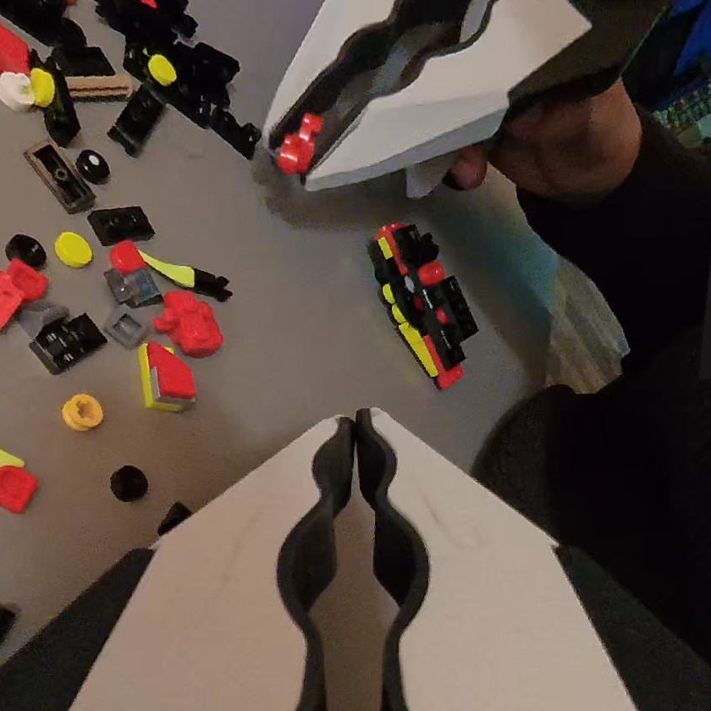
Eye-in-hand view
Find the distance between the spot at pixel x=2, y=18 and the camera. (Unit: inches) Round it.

7 in, roughly.

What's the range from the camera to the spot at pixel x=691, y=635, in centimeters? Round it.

The depth is 21 cm.

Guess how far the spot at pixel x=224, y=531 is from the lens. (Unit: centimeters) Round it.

The camera is 10 cm from the spot at pixel x=224, y=531.

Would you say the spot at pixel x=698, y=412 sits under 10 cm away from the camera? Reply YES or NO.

NO

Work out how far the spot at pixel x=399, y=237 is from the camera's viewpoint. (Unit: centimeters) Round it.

The camera is 27 cm from the spot at pixel x=399, y=237.

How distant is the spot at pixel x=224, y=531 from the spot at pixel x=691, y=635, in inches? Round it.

approx 7 in

